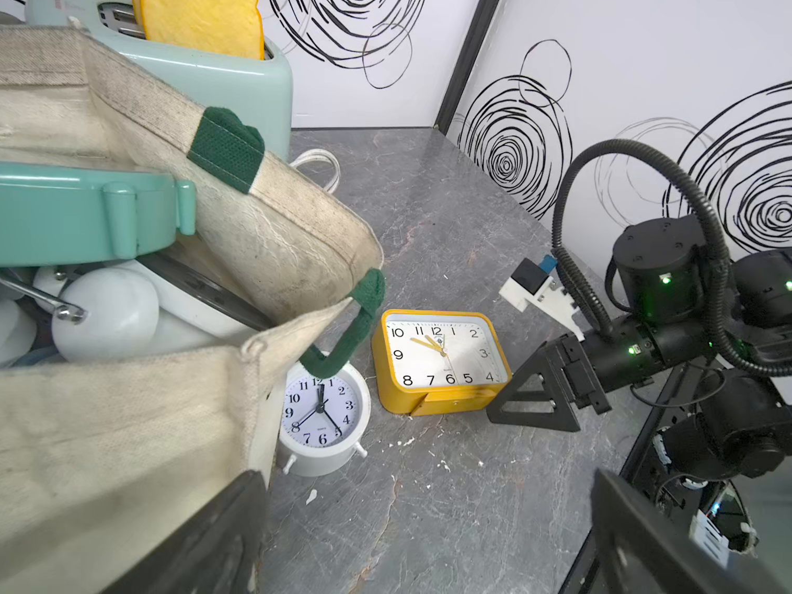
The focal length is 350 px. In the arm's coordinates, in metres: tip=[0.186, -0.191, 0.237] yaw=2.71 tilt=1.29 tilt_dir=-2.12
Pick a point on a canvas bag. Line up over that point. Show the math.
Canvas bag: pixel (78, 457)
Spot straight below the gripper: below the image
Gap right in the image: about -0.095 m
Gap up in the image: about 0.007 m
Image right, in the arm's axes = (cos(yaw), sin(yaw)) = (cos(2.71), sin(2.71)) = (-0.908, 0.418)
Image up, in the arm's axes = (-sin(yaw), cos(yaw)) = (-0.418, -0.908)
Move = gap right * image right + gap up * image up = -0.095 * (-0.908, 0.418) + 0.007 * (-0.418, -0.908) = (0.083, -0.046) m
New position = tip + move = (0.186, -0.191) + (0.083, -0.046) = (0.269, -0.237) m
Length of the move = sqrt(0.083^2 + (-0.046)^2) = 0.095 m
Lined up before moving (within 0.02 m)? 0.095 >= 0.02, so no
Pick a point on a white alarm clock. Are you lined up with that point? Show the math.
White alarm clock: pixel (325, 405)
Spot straight below the gripper: below the image
Gap right in the image: about -0.017 m
Gap up in the image: about 0.118 m
Image right, in the arm's axes = (cos(yaw), sin(yaw)) = (cos(2.71), sin(2.71)) = (-0.908, 0.418)
Image up, in the arm's axes = (-sin(yaw), cos(yaw)) = (-0.418, -0.908)
Move = gap right * image right + gap up * image up = -0.017 * (-0.908, 0.418) + 0.118 * (-0.418, -0.908) = (-0.034, -0.114) m
New position = tip + move = (0.186, -0.191) + (-0.034, -0.114) = (0.152, -0.305) m
Length of the move = sqrt((-0.034)^2 + (-0.114)^2) = 0.119 m
Lined up (within 0.02 m)? 0.119 >= 0.02, so no
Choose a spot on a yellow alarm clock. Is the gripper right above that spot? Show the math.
Yellow alarm clock: pixel (437, 351)
Spot straight below the gripper: below the image
Gap right in the image: about 0.093 m
Gap up in the image: about 0.201 m
Image right, in the arm's axes = (cos(yaw), sin(yaw)) = (cos(2.71), sin(2.71)) = (-0.908, 0.418)
Image up, in the arm's axes = (-sin(yaw), cos(yaw)) = (-0.418, -0.908)
Move = gap right * image right + gap up * image up = 0.093 * (-0.908, 0.418) + 0.201 * (-0.418, -0.908) = (-0.168, -0.144) m
New position = tip + move = (0.186, -0.191) + (-0.168, -0.144) = (0.018, -0.335) m
Length of the move = sqrt((-0.168)^2 + (-0.144)^2) = 0.221 m
Lined up (within 0.02 m)? 0.221 >= 0.02, so no
